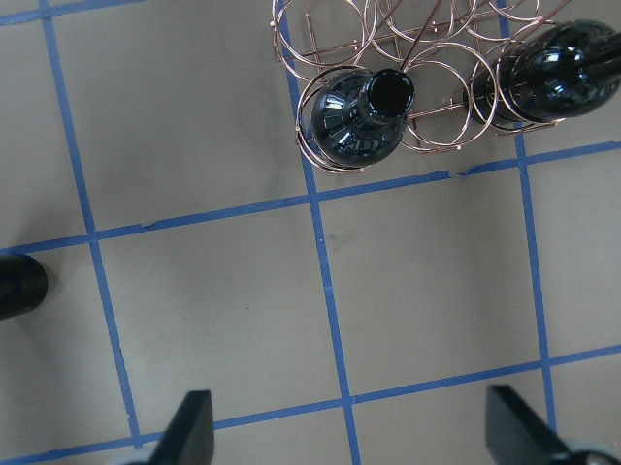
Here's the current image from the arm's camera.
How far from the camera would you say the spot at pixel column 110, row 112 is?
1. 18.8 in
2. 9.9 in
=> 1
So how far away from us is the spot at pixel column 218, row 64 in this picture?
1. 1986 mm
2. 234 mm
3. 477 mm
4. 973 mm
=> 3
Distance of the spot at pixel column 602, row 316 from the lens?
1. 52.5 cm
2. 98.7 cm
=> 1
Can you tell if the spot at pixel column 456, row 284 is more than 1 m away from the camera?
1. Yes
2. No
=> 2
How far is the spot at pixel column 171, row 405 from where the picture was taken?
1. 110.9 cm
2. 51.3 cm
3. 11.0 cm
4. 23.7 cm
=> 2
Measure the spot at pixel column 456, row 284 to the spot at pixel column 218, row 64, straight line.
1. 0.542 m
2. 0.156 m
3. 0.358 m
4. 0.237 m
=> 3
